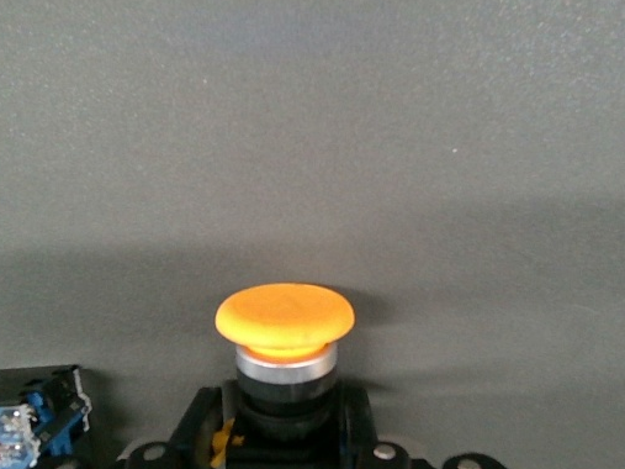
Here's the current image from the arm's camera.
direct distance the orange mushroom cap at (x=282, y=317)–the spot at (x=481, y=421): 8.0 centimetres.
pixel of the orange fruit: Not found.
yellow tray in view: No.
